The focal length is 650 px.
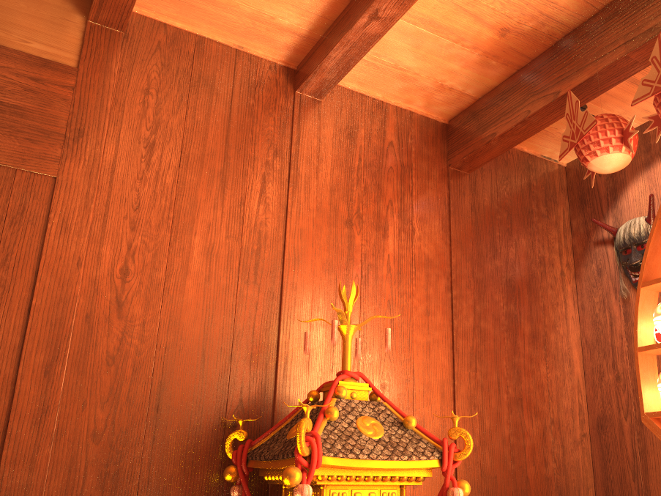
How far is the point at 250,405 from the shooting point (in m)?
2.28

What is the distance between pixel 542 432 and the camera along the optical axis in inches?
113

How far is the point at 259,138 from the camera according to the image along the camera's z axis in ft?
8.59

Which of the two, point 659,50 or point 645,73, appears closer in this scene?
point 659,50

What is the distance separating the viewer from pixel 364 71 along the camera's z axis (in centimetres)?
280

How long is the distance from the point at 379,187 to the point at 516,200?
825 millimetres

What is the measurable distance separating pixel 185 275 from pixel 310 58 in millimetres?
1027

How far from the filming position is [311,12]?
248cm

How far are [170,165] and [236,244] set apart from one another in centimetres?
37

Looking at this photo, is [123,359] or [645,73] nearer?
[123,359]

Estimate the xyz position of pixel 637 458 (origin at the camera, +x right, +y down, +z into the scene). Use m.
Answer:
(1.36, 0.93, 2.73)

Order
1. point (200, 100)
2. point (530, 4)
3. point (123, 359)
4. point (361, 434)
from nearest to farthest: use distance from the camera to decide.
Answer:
point (361, 434)
point (123, 359)
point (530, 4)
point (200, 100)

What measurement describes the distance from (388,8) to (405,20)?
10.1 inches

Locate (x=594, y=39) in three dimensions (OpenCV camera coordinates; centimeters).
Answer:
(98, -78, 235)

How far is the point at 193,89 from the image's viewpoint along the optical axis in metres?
2.55

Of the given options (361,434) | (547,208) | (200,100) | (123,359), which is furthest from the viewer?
(547,208)

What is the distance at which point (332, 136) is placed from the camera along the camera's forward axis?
279cm

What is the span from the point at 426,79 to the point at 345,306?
3.89ft

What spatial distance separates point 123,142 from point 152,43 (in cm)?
44

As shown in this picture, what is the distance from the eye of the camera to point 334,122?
2.82 meters

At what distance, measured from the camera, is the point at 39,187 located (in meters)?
2.18

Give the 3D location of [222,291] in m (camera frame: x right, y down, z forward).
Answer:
(-0.38, 0.16, 2.36)
